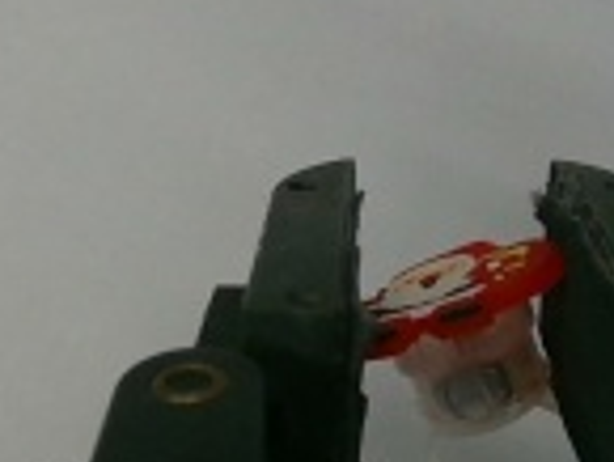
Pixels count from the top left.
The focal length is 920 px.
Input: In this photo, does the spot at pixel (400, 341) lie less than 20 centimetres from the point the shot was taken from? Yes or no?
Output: yes
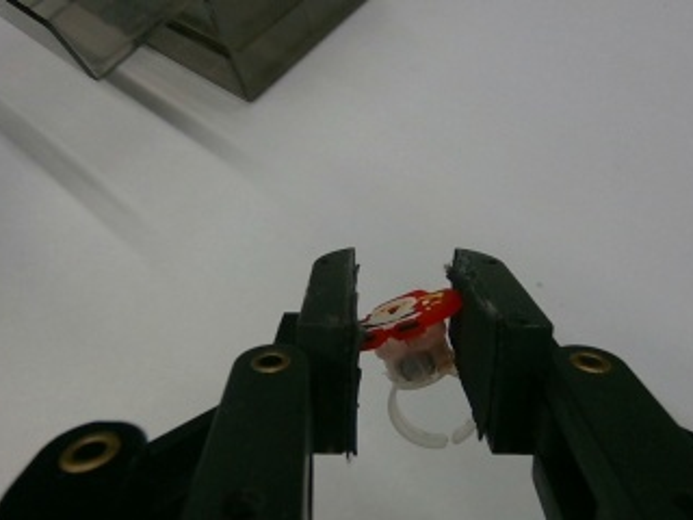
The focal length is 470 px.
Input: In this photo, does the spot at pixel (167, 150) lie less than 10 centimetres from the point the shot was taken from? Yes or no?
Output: no
